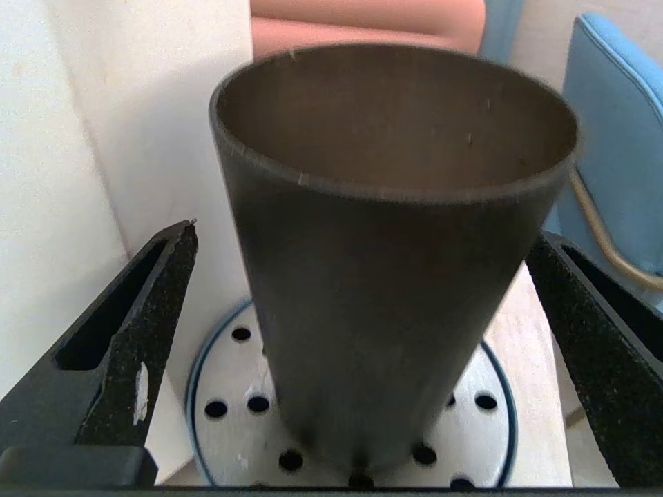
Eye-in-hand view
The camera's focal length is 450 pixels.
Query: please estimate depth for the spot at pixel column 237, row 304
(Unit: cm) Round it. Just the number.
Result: 20
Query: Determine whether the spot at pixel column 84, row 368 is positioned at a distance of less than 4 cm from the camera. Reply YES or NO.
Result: NO
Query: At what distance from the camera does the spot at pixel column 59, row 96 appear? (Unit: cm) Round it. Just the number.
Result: 9
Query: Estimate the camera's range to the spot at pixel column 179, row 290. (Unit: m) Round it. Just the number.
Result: 0.12
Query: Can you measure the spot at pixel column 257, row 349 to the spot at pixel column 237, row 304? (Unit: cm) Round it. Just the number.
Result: 3
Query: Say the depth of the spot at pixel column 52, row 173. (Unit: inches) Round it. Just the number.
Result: 4
